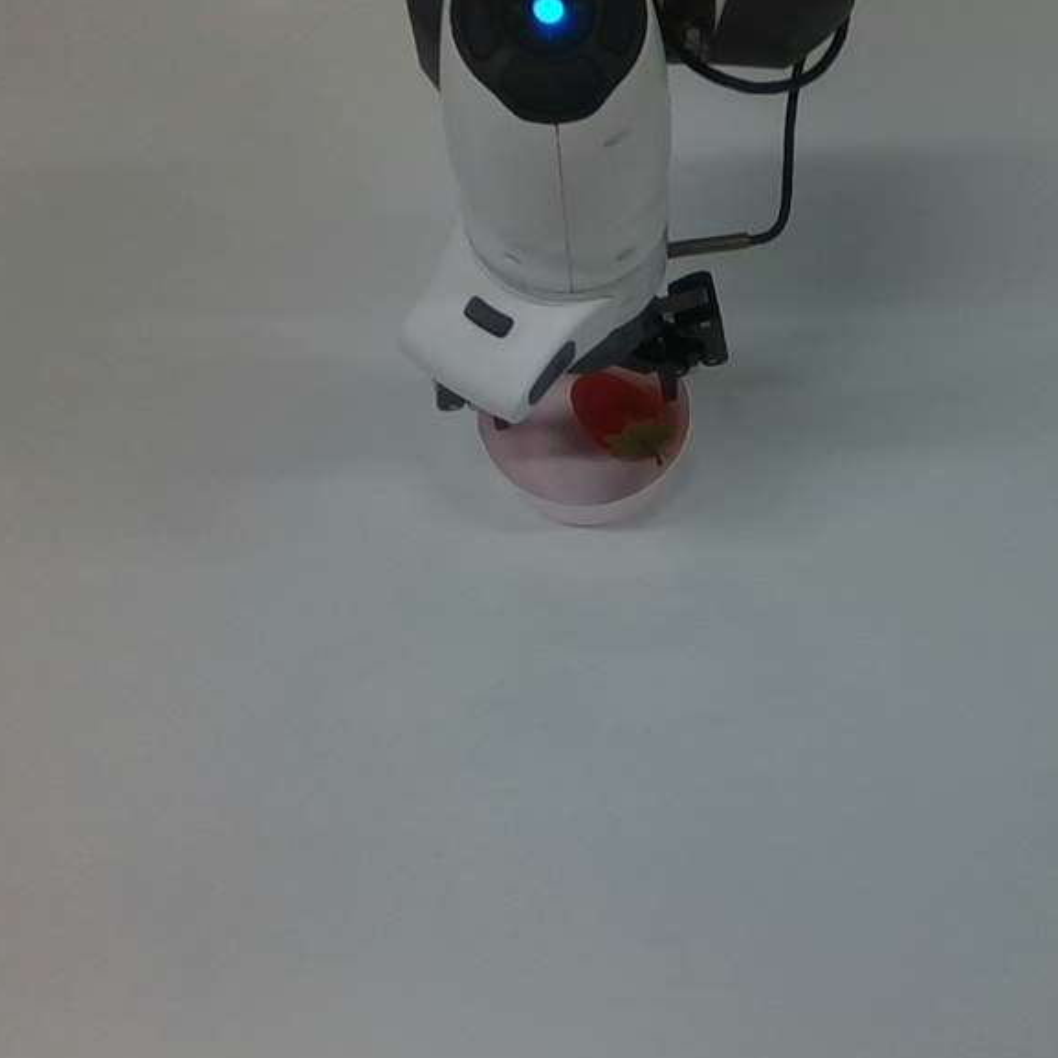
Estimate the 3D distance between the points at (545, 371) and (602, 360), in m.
0.080
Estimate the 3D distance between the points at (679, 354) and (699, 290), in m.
0.054
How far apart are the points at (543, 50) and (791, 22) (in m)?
0.127
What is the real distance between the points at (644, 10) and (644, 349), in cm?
28.2
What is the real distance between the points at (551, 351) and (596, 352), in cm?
7.0
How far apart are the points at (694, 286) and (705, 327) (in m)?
0.020
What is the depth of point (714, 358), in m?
0.848
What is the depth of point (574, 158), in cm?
58.0
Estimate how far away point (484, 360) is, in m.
0.684
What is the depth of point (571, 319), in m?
0.682
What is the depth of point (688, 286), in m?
0.808
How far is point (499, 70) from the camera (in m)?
0.560
